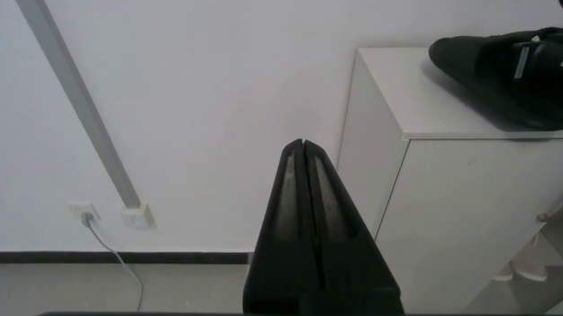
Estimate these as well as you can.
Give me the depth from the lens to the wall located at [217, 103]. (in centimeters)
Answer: 56.2 cm
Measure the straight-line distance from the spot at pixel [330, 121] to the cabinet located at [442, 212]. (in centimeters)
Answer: 27.3 cm
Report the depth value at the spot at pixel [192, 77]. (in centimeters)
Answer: 53.0 cm
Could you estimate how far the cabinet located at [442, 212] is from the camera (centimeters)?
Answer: 38.5 cm
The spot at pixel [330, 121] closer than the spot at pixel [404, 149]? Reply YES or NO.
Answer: NO
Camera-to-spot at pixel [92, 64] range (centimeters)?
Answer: 51.1 cm
